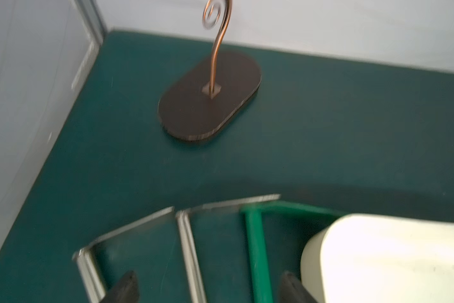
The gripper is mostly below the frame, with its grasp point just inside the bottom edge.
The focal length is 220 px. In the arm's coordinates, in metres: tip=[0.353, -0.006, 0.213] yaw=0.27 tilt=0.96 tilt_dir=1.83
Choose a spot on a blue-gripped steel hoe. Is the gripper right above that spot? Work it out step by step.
Blue-gripped steel hoe: at (193, 270)
Going straight down, the gripper lands at: (206, 287)
Offset right in the image ≈ -0.015 m
Offset up in the image ≈ 0.017 m
Image right, in the arm's axes = (cos(yaw), sin(yaw)) = (cos(0.27), sin(0.27)) = (0.964, 0.267)
Image up, in the arm's axes = (-sin(yaw), cos(yaw)) = (-0.267, 0.964)
Move = offset right × image right + offset up × image up = -0.015 × (0.964, 0.267) + 0.017 × (-0.267, 0.964) = (-0.019, 0.012) m
Goal = tip + move = (0.353, -0.006) + (-0.019, 0.012) = (0.334, 0.006) m
Length of the move = √((-0.019)² + 0.012²) = 0.022 m
Lined up (within 0.02 m)? 0.022 ≥ 0.02, so no
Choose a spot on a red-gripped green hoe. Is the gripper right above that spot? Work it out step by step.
Red-gripped green hoe: at (258, 270)
Going straight down, the gripper lands at: (206, 287)
Offset right in the image ≈ 0.063 m
Offset up in the image ≈ 0.017 m
Image right, in the arm's axes = (cos(yaw), sin(yaw)) = (cos(0.27), sin(0.27)) = (0.964, 0.267)
Image up, in the arm's axes = (-sin(yaw), cos(yaw)) = (-0.267, 0.964)
Move = offset right × image right + offset up × image up = 0.063 × (0.964, 0.267) + 0.017 × (-0.267, 0.964) = (0.056, 0.033) m
Goal = tip + move = (0.353, -0.006) + (0.056, 0.033) = (0.409, 0.027) m
Length of the move = √(0.056² + 0.033²) = 0.065 m
Lined up (within 0.02 m)? 0.065 ≥ 0.02, so no
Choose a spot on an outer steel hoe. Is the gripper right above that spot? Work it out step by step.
Outer steel hoe: at (87, 270)
Going straight down, the gripper lands at: (206, 287)
Offset right in the image ≈ -0.141 m
Offset up in the image ≈ 0.017 m
Image right, in the arm's axes = (cos(yaw), sin(yaw)) = (cos(0.27), sin(0.27)) = (0.964, 0.267)
Image up, in the arm's axes = (-sin(yaw), cos(yaw)) = (-0.267, 0.964)
Move = offset right × image right + offset up × image up = -0.141 × (0.964, 0.267) + 0.017 × (-0.267, 0.964) = (-0.140, -0.021) m
Goal = tip + move = (0.353, -0.006) + (-0.140, -0.021) = (0.213, -0.027) m
Length of the move = √((-0.140)² + (-0.021)²) = 0.142 m
Lined up (within 0.02 m)? 0.142 ≥ 0.02, so no
